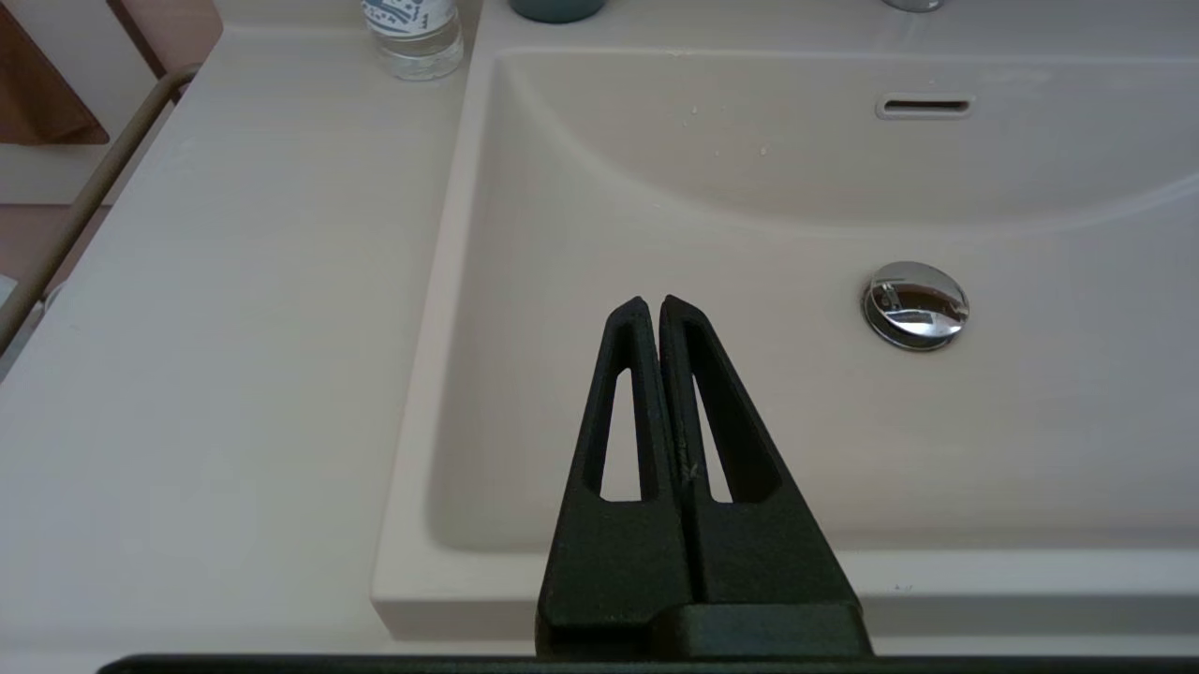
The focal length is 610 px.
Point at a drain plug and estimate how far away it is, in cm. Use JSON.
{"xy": [915, 303], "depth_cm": 42.4}
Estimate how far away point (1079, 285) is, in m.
0.426
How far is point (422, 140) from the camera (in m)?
0.435
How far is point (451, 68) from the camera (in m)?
0.477
